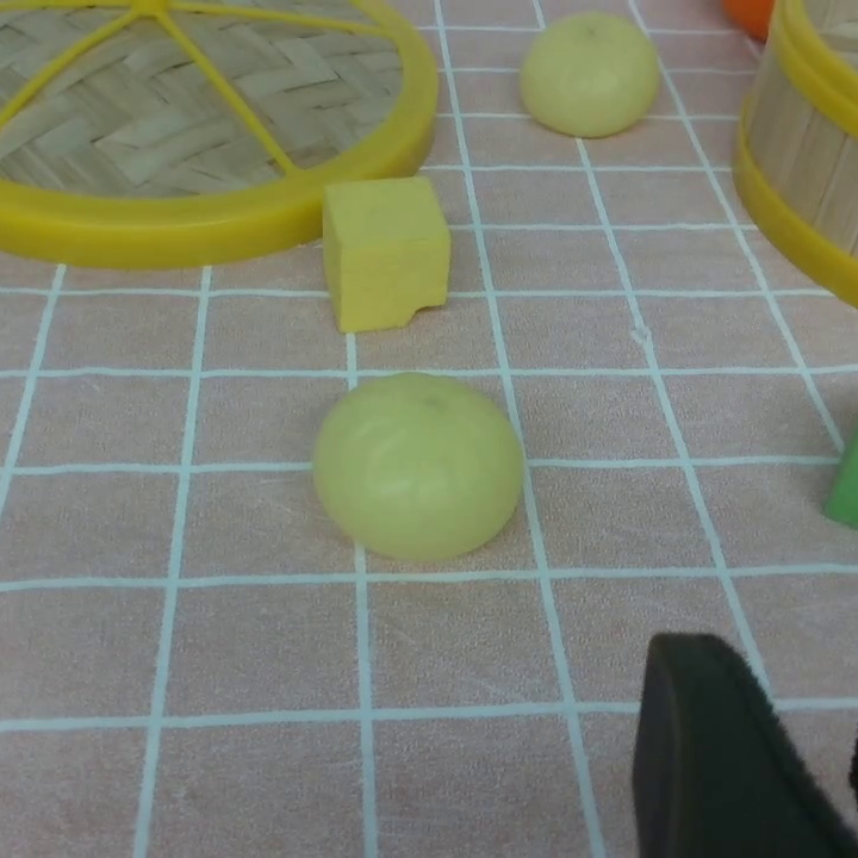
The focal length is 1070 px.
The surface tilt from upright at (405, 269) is 1 degree.
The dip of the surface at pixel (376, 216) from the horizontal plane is 1 degree.
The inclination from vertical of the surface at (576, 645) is 90 degrees.
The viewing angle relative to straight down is 45 degrees.
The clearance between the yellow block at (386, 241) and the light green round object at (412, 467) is 60 millimetres.
